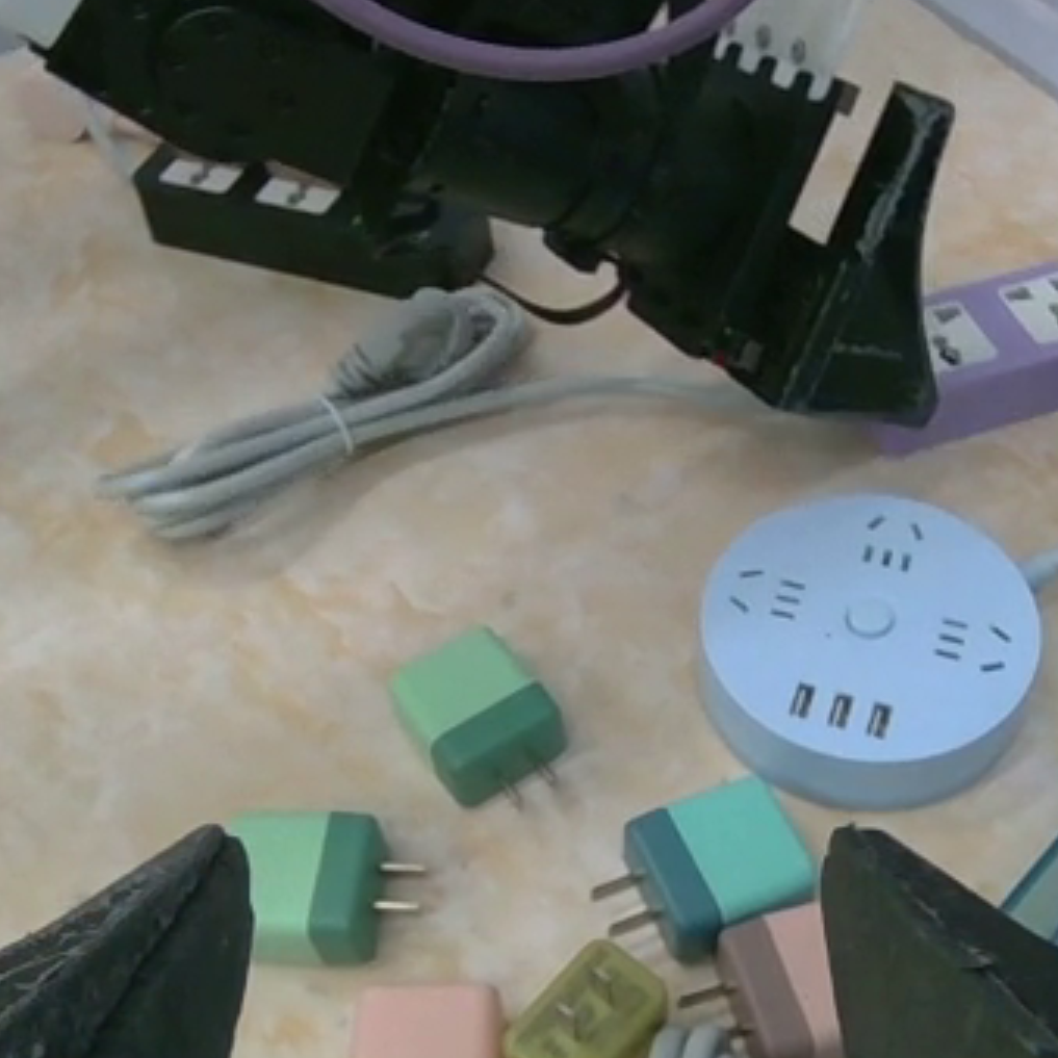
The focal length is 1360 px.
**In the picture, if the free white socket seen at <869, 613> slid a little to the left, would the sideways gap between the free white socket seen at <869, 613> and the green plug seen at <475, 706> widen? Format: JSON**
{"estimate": "no"}

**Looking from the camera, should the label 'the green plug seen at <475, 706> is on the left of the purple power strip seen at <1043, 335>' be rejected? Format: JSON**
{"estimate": "no"}

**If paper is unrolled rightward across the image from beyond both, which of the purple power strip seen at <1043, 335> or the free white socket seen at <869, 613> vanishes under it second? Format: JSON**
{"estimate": "the purple power strip"}

